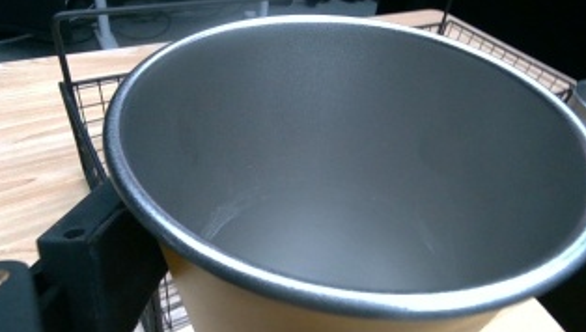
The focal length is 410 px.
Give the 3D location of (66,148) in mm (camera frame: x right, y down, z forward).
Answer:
(-176, -14, 312)

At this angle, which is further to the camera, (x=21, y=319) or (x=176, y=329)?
(x=176, y=329)

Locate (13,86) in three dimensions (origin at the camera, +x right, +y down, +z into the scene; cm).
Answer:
(-25.2, -7.2, 35.9)

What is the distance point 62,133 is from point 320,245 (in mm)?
281

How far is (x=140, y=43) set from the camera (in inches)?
67.67

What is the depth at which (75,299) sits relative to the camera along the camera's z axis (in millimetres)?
66

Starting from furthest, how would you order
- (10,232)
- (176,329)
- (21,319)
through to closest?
(10,232)
(176,329)
(21,319)

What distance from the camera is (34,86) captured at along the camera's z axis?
363mm

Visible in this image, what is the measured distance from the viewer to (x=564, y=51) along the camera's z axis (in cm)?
98.6

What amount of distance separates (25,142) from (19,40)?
1686 mm

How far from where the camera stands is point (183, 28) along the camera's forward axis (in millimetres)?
1885

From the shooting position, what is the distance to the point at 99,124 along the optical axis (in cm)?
33.8

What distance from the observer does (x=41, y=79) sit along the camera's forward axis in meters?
0.373

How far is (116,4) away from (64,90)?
2.023 metres

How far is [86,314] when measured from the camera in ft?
0.219

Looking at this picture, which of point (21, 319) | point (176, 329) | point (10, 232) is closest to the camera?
point (21, 319)

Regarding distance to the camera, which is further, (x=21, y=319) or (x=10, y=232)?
(x=10, y=232)

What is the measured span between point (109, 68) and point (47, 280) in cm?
38.7

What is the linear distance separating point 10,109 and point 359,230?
34.0 cm

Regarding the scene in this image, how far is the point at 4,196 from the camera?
0.269 meters

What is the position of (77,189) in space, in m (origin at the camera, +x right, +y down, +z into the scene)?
(-0.152, 0.016, 0.283)

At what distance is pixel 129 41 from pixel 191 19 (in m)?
0.366
